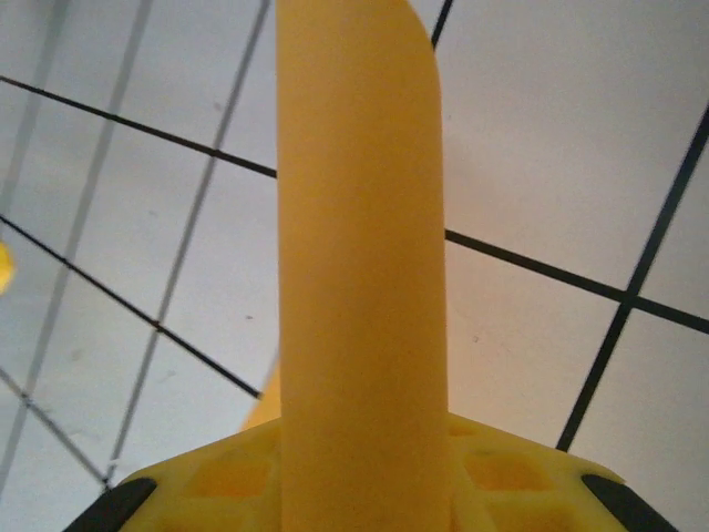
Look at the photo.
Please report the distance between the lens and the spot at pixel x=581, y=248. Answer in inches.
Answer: about 5.8 in
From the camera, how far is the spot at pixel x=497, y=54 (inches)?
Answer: about 6.5 in
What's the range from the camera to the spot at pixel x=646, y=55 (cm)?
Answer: about 14.2 cm
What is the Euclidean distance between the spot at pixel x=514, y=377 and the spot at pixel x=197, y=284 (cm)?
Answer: about 16.1 cm
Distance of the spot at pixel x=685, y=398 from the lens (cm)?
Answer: about 13.1 cm
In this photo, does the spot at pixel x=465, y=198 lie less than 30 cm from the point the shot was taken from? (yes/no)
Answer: yes
